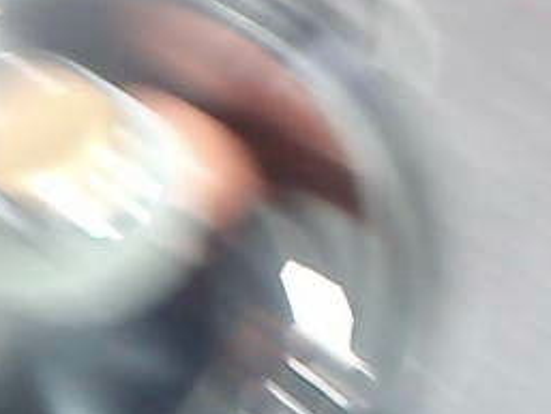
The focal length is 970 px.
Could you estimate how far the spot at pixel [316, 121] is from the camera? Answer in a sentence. The camera sees the spot at pixel [316, 121] at a depth of 13.8 inches.
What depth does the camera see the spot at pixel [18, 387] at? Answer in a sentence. The distance from the camera to the spot at pixel [18, 387] is 14.0 inches.
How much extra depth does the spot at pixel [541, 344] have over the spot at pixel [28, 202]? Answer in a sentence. The spot at pixel [541, 344] is farther from the camera than the spot at pixel [28, 202] by 8.6 inches.
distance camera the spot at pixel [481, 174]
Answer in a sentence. The z-distance from the camera to the spot at pixel [481, 174] is 19.6 inches.
